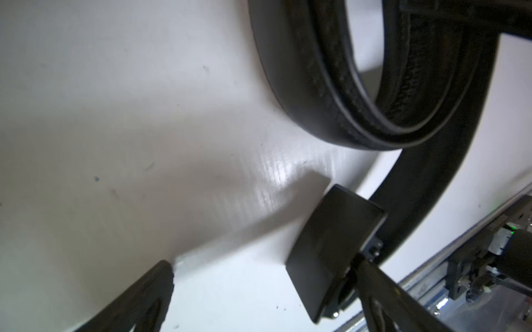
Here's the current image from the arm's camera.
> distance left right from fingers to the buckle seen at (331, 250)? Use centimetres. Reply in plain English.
Compared with the fingertips, the buckle seen at (331, 250) sits off to the side by 3.7 centimeters to the right.
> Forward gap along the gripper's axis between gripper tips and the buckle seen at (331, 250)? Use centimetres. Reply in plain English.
To be level with the buckle seen at (331, 250), the gripper must still advance 1.1 centimeters.
